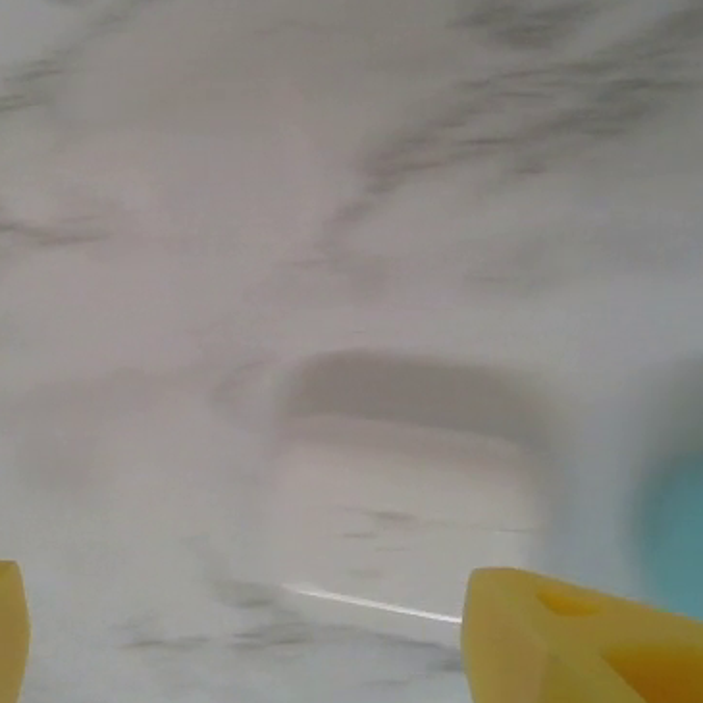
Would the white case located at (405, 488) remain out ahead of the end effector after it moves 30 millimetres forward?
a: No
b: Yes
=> b
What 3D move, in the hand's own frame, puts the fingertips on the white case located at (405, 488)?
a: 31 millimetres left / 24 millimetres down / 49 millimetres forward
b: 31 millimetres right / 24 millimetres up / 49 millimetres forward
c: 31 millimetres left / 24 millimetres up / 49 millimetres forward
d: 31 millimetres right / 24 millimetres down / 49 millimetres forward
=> d
